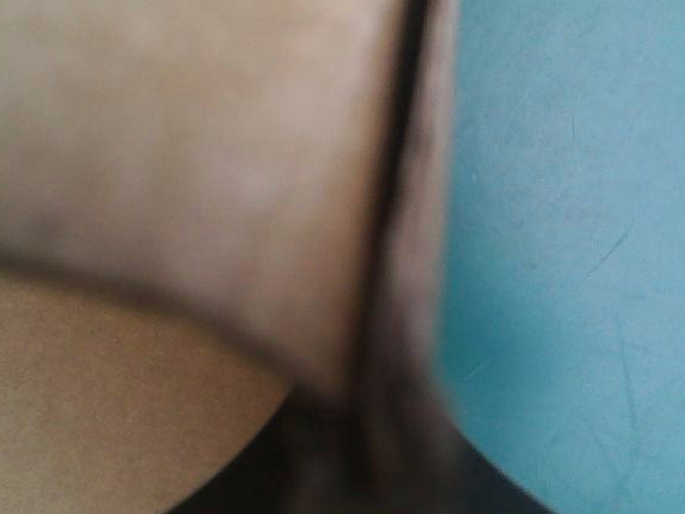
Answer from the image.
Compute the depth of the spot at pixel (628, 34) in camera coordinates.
25.5 cm from the camera.
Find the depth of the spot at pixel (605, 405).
Approximately 25.4 cm.
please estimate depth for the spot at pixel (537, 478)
Depth: 26.0 cm.
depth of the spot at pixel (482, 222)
26.5 cm or so.
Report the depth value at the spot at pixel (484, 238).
Approximately 26.5 cm.
